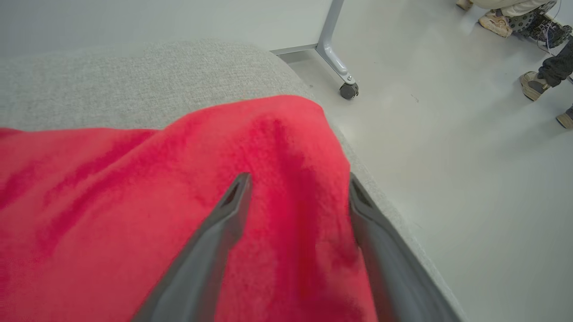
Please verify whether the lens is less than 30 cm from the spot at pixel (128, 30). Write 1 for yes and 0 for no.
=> 0
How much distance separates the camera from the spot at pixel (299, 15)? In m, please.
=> Approximately 0.633 m.
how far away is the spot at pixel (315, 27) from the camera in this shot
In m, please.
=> It's 0.674 m away.
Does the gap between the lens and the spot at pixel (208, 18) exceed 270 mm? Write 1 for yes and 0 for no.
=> 1
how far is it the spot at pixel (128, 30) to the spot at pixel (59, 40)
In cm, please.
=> Best guess: 12.2 cm.
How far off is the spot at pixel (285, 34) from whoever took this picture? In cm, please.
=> It's roughly 65.2 cm from the lens.
